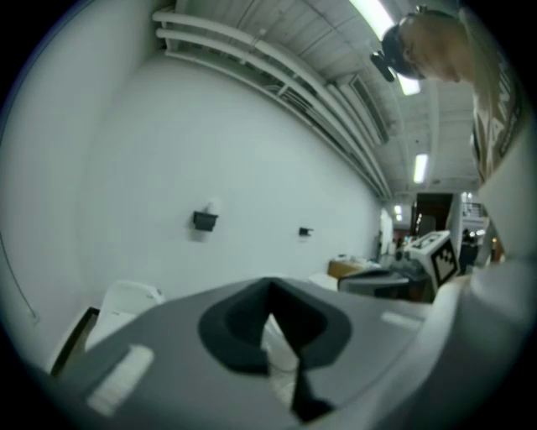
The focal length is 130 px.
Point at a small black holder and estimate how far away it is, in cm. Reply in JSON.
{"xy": [204, 222], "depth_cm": 84.5}
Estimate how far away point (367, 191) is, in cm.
283.8
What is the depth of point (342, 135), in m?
1.629
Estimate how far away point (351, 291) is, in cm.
13.2
